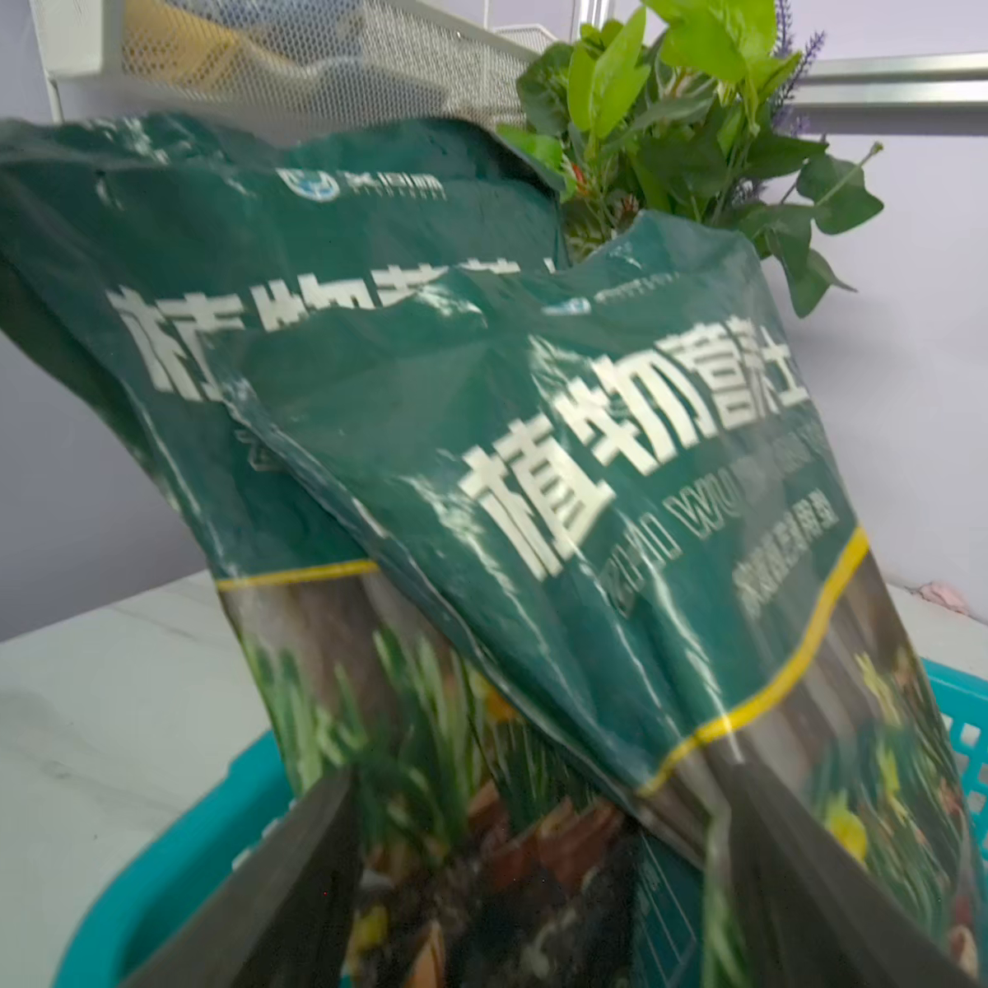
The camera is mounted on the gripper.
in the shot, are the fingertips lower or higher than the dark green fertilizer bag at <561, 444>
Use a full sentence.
In the shot, the fingertips appear lower than the dark green fertilizer bag at <561, 444>.
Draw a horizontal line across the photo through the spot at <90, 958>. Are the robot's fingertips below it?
No.
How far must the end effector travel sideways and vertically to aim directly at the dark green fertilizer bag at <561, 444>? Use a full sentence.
You point straight at the dark green fertilizer bag at <561, 444> after moving 4 millimetres right and 39 millimetres up.
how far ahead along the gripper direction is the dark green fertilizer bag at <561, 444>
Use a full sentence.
Moving straight along its axis, the tool tip reaches the level of the dark green fertilizer bag at <561, 444> after 55 millimetres.
